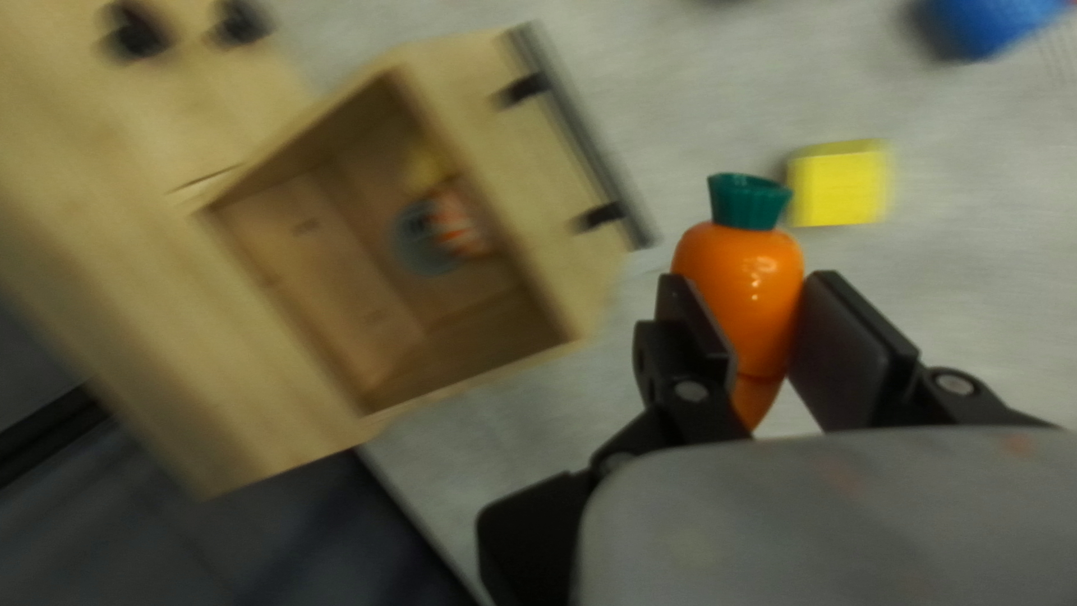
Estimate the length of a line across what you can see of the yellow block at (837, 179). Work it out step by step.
Actual size ≈ 4.4 cm
Endpoints: (836, 143), (839, 224)
Size in pixels = √((839 - 836)² + (224 - 143)²) = 81 px
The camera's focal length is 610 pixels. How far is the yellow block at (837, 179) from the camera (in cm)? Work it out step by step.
Distance = focal length · actual size / size in pixels = 610 · 4.4 / 81 = 33.1 cm
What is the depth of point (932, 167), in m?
0.33
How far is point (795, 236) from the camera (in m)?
0.38
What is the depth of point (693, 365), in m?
0.12
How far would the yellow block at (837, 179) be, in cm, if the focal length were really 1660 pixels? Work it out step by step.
Distance = focal length · actual size / size in pixels = 1660 · 4.4 / 81 = 90.2 cm
